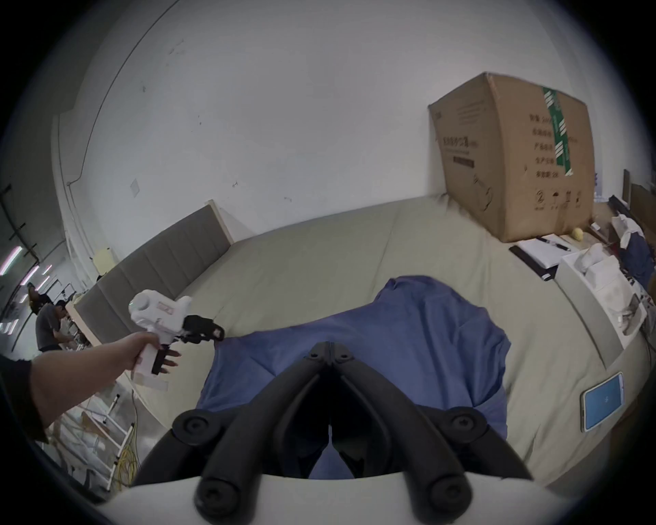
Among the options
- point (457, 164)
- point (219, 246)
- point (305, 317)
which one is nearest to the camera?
point (305, 317)

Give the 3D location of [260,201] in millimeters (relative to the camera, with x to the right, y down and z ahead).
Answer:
(-439, -406, 1192)

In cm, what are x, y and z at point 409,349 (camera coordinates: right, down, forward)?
(13.9, 14.6, 28.8)

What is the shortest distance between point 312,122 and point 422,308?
3.394 feet

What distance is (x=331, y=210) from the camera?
44.99 inches

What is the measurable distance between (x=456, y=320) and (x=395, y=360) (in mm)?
133

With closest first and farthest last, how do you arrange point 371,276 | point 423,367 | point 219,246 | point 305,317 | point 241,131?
1. point 423,367
2. point 305,317
3. point 371,276
4. point 241,131
5. point 219,246

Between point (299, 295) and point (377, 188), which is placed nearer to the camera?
point (299, 295)

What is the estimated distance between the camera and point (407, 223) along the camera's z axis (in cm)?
71.5

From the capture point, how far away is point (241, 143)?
988 millimetres

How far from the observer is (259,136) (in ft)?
3.134

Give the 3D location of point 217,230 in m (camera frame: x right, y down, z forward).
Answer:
(-0.800, -0.234, 1.252)

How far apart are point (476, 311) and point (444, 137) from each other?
82.8cm

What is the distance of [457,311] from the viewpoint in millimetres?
303

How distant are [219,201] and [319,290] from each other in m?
1.184

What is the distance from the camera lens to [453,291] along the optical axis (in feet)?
1.161

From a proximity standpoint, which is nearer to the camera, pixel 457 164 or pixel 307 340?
pixel 307 340

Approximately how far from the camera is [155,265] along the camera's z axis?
2.564 feet

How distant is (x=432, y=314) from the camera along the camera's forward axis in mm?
326

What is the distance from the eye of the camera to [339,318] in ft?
1.312

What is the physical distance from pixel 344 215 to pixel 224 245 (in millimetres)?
901

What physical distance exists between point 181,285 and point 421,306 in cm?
118.4
